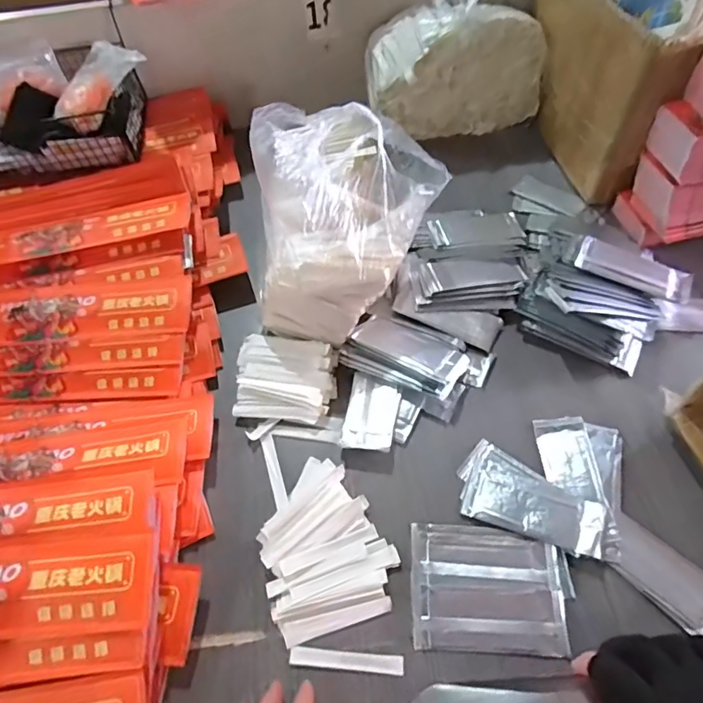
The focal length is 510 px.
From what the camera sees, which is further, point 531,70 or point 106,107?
point 531,70

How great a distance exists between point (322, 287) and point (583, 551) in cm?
33.8

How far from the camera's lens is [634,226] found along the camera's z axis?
25.99 inches

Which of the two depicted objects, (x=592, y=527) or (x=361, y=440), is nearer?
(x=592, y=527)

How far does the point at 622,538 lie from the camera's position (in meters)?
0.451

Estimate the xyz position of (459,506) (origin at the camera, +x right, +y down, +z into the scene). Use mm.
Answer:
(102, 146, 481)

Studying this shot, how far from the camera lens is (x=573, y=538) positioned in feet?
1.464

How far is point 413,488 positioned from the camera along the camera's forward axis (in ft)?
1.626

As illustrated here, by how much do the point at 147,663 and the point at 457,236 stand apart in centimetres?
55.3

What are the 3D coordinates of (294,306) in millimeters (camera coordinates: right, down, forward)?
(-60, -47, 541)

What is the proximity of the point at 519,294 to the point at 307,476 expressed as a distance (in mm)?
316

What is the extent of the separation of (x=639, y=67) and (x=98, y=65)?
2.181 feet

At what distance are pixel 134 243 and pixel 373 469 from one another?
0.387 metres

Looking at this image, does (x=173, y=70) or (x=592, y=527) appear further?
(x=173, y=70)

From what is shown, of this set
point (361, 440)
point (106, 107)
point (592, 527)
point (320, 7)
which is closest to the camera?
point (592, 527)

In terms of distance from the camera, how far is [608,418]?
535 millimetres

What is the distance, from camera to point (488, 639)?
0.419m

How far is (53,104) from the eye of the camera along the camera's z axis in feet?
2.268

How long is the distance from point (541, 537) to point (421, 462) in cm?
12.6

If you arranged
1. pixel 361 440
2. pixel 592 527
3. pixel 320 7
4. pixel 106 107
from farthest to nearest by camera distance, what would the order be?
pixel 320 7, pixel 106 107, pixel 361 440, pixel 592 527

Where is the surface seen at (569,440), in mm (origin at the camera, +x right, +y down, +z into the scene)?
(215, 88, 504)

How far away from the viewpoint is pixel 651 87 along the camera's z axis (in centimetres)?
56.2

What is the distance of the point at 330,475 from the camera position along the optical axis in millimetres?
492
